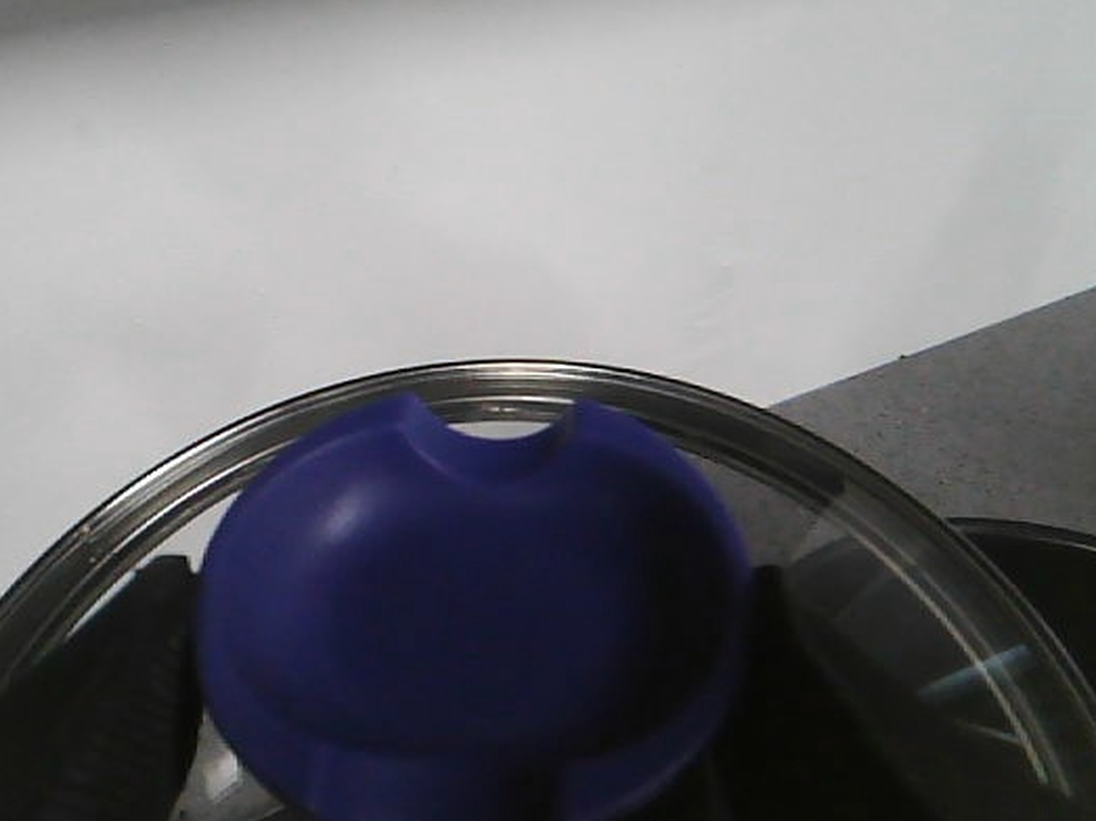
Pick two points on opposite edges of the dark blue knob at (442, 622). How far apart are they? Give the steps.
Physical span ~ 5.5 cm
Opposite edges: (199, 611), (745, 636)
Apparent span = sqrt((745 - 199)**2 + (636 - 611)**2) = 547 px
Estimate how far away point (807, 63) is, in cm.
44.4
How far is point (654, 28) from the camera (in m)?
0.399
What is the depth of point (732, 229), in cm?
47.7
